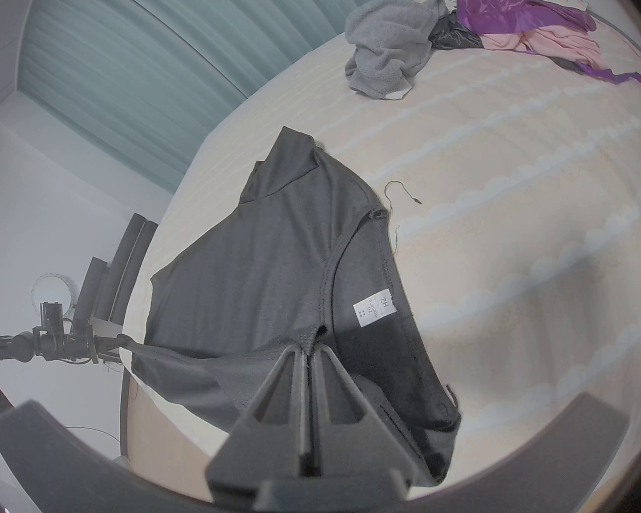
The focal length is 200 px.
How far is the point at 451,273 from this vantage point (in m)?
0.137

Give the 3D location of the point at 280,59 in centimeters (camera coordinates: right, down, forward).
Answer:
(-23.5, -129.2, 94.1)

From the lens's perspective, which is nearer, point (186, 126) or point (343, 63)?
point (343, 63)

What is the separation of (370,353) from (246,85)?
1697mm

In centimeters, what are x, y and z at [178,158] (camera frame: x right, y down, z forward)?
(-149.6, -102.8, 166.3)

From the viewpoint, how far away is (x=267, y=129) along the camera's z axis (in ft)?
1.485

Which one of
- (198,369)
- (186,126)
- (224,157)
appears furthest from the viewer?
(186,126)

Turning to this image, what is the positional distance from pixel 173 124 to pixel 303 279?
2.092m

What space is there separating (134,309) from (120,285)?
1.510 meters

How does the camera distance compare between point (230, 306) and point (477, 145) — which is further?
point (230, 306)

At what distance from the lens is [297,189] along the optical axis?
0.859 feet

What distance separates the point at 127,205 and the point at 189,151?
100.7 cm

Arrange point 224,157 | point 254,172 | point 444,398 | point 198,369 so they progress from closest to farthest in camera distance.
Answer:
point 444,398 → point 198,369 → point 254,172 → point 224,157

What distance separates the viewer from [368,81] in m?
0.234

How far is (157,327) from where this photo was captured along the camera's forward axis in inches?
14.41

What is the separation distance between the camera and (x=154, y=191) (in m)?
1.895

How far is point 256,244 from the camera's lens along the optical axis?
267 millimetres

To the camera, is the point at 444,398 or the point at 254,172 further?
the point at 254,172

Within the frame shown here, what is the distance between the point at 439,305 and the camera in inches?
5.27

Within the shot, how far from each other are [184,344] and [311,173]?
34.3cm

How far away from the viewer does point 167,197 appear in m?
2.046

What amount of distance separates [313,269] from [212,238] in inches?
9.86

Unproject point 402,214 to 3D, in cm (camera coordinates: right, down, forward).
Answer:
(7.5, -3.8, 17.4)
